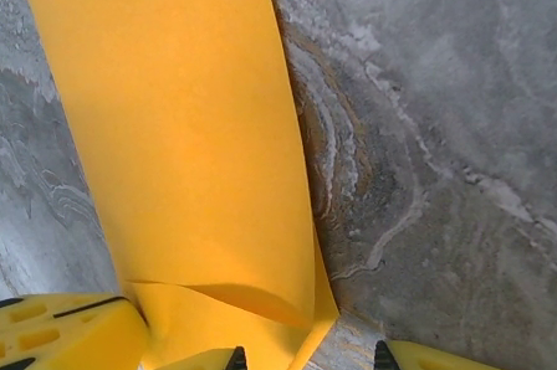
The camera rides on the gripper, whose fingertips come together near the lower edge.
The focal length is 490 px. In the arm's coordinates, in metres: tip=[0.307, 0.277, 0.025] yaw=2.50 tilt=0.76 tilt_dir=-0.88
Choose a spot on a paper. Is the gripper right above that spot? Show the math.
Paper: at (179, 121)
Spot straight below the gripper: (344, 342)
Error right in the image ≈ -0.046 m
Error up in the image ≈ 0.043 m
Image right, in the arm's axes = (cos(yaw), sin(yaw)) = (cos(2.50), sin(2.50)) = (-0.801, 0.598)
Image up, in the arm's axes = (-sin(yaw), cos(yaw)) = (-0.598, -0.801)
Move = error right · image right + error up · image up = -0.046 · (-0.801, 0.598) + 0.043 · (-0.598, -0.801) = (0.011, -0.062) m
Target = tip + move = (0.307, 0.277) + (0.011, -0.062) = (0.318, 0.215) m
Distance to move = √(0.011² + (-0.062)²) = 0.063 m
Lined up (within 0.02 m)? 0.063 ≥ 0.02, so no
